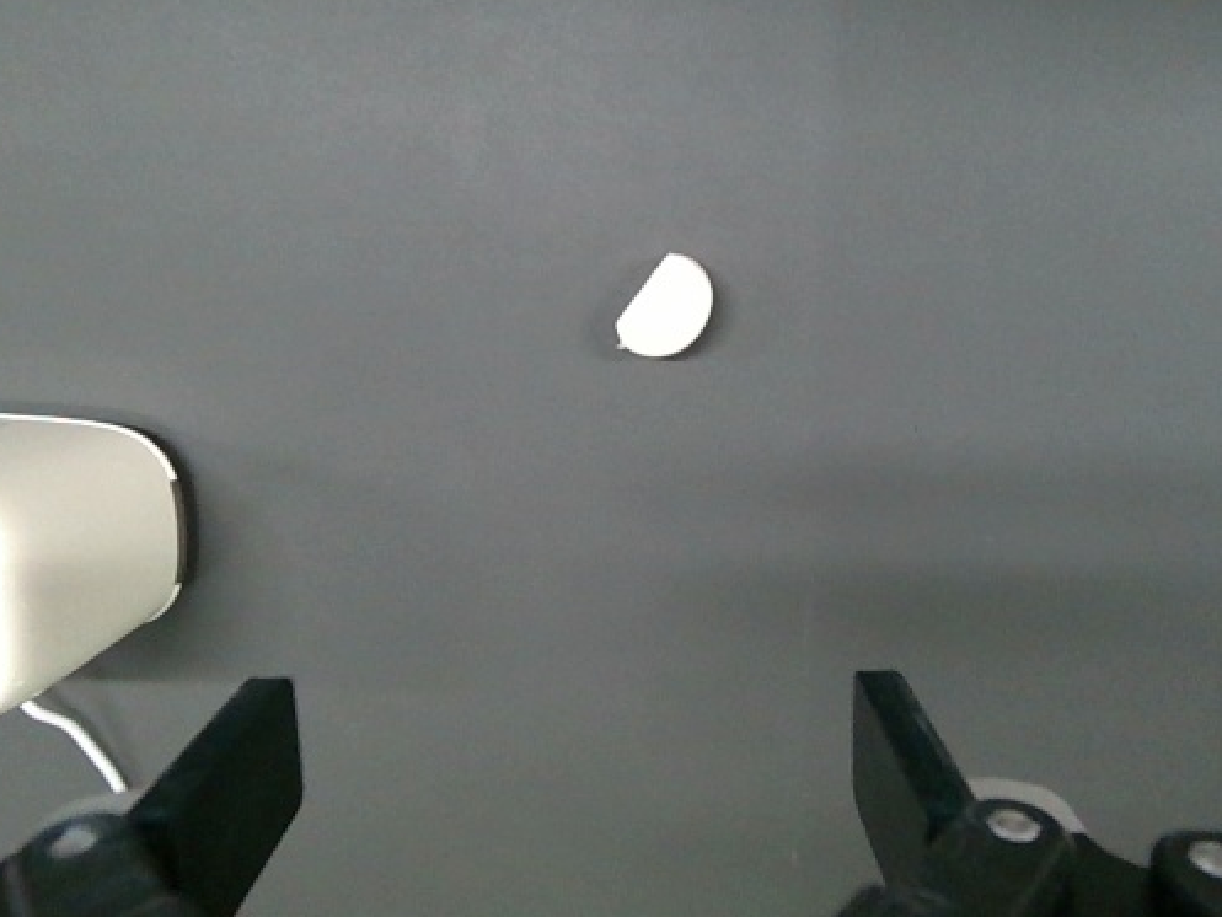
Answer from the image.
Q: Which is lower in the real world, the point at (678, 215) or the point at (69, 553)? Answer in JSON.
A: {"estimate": "point at (678, 215)"}
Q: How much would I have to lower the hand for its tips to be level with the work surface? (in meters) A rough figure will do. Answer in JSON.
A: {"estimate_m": 0.42}
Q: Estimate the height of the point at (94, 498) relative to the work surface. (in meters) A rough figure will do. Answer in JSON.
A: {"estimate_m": 0.08}
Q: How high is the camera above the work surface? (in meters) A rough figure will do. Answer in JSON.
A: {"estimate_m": 0.58}
